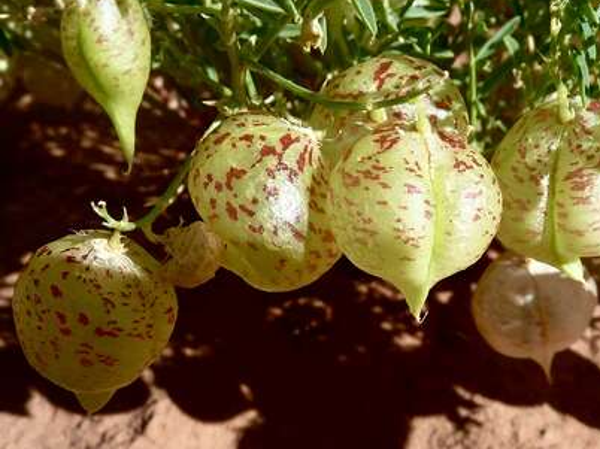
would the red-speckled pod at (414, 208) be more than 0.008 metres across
Yep.
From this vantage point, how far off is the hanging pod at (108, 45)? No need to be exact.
Approximately 0.16 metres.
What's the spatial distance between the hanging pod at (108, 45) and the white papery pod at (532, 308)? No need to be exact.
Approximately 0.09 metres.
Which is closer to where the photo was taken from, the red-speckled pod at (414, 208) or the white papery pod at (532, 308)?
The red-speckled pod.
